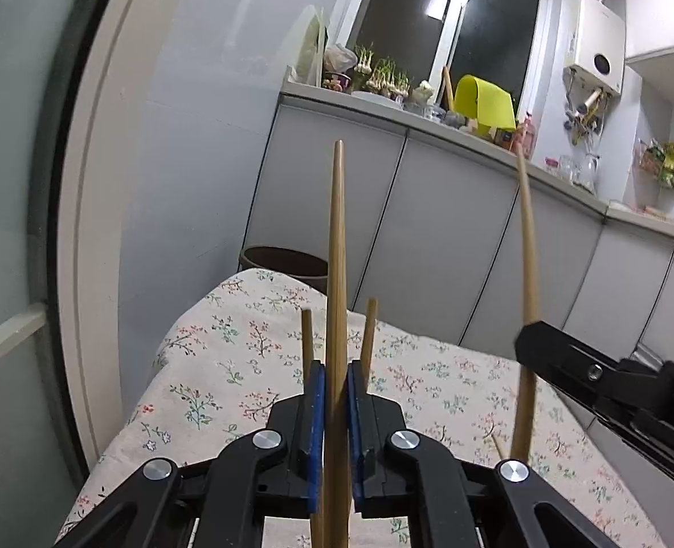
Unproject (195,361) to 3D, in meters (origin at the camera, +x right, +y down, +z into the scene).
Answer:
(-0.145, 0.088, 0.332)

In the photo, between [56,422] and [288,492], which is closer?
[288,492]

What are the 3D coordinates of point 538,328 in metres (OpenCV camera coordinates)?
(0.077, 0.020, 0.117)

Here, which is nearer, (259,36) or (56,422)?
(56,422)

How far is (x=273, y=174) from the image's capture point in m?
1.04

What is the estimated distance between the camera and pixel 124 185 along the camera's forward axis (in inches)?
8.33

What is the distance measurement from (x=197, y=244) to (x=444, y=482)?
2.472 ft

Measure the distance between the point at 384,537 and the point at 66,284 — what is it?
0.979 feet

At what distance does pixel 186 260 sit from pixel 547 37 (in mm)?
2066

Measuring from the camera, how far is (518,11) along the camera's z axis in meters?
1.37

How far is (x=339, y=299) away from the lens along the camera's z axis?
0.14 m

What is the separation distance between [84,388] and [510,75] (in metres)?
2.06

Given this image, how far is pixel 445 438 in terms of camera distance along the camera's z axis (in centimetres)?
36.4

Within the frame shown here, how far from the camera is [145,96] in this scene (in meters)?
0.20

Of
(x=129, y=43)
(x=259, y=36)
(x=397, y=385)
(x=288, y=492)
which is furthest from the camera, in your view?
(x=259, y=36)

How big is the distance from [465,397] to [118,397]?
0.44 metres

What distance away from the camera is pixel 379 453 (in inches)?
2.91

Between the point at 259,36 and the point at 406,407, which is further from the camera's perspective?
the point at 259,36

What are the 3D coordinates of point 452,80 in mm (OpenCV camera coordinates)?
(584, -991, 1534)

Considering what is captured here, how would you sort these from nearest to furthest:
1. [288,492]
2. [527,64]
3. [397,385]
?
1. [288,492]
2. [397,385]
3. [527,64]

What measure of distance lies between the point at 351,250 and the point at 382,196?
0.19 m

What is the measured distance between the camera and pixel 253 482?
0.201 feet

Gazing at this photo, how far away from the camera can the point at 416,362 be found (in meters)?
0.52
